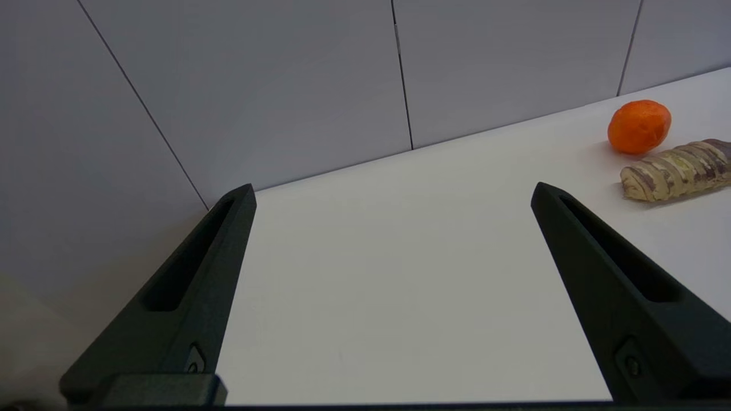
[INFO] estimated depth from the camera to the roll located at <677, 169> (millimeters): 460
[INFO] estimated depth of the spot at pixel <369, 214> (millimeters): 576
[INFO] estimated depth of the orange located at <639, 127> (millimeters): 518
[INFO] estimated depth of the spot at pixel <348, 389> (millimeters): 375
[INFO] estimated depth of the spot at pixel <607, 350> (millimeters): 85
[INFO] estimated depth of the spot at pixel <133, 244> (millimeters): 715
